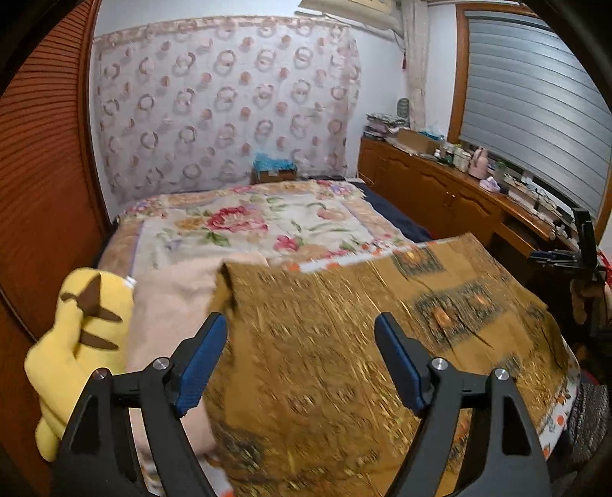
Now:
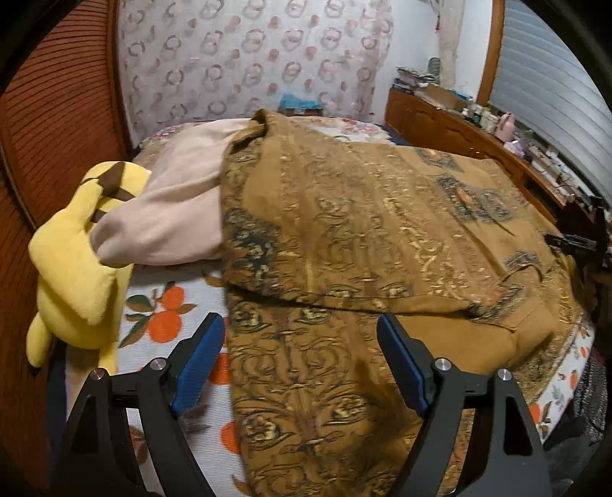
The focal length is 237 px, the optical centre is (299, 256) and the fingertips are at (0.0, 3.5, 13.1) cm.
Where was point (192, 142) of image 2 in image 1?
[163, 300]
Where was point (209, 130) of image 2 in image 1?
[179, 285]
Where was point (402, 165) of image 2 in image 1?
[378, 290]
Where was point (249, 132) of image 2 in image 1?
[219, 303]
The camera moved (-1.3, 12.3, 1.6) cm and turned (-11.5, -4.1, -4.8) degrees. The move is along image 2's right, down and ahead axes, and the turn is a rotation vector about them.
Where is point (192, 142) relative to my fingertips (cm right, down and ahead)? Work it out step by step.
Same point in image 1: (163, 300)
Lens distortion: too large to triangulate
Depth ≈ 22.9 cm
Right of the camera ≈ -12.4 cm
Down from the camera ≈ -13.2 cm
From the fingertips = (right, down, depth) − fingertips = (-12.4, -13.2, 22.9) − (0.0, 3.5, 13.1) = (-12.4, -16.7, 9.8) cm
Would the fingertips close on that exact spot? no
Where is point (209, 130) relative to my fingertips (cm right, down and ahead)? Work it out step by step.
Same point in image 1: (179, 285)
Lens distortion: too large to triangulate
Depth ≈ 24.4 cm
Right of the camera ≈ -11.0 cm
Down from the camera ≈ -15.4 cm
From the fingertips = (right, down, depth) − fingertips = (-11.0, -15.4, 24.4) − (0.0, 3.5, 13.1) = (-11.0, -18.9, 11.3) cm
Would the fingertips close on that exact spot? no
